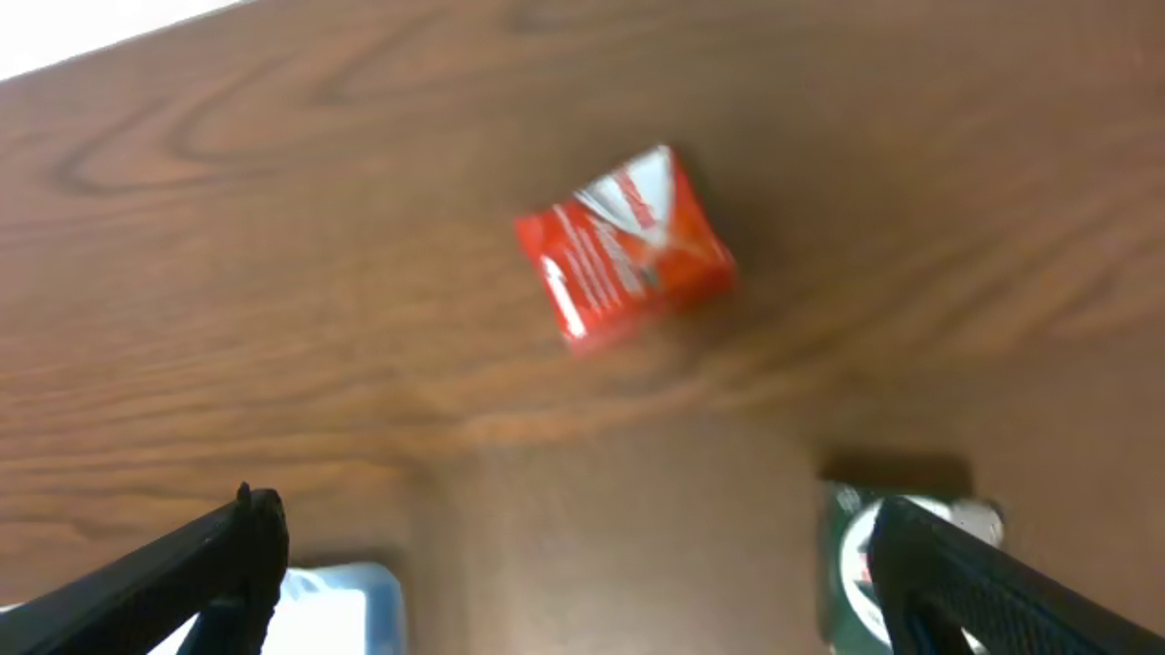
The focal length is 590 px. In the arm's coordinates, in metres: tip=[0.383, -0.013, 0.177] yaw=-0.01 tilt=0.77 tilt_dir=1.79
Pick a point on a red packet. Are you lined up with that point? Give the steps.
Red packet: pixel (628, 255)
Spot straight below the gripper: (663, 526)
Gap right in the picture ~ -0.008 m
Gap up in the picture ~ 0.117 m
Picture right, in the arm's axes = (cos(yaw), sin(yaw)) = (cos(-0.01), sin(-0.01)) = (1.000, -0.010)
Picture up, in the arm's axes = (-sin(yaw), cos(yaw)) = (0.010, 1.000)
Move = gap right * picture right + gap up * picture up = -0.008 * (1.000, -0.010) + 0.117 * (0.010, 1.000) = (-0.007, 0.117) m
Target = tip + move = (0.383, -0.013) + (-0.007, 0.117) = (0.376, 0.104) m
Distance to move = sqrt((-0.007)**2 + 0.117**2) = 0.117 m
Lined up (within 0.02 m)? 0.117 >= 0.02, so no
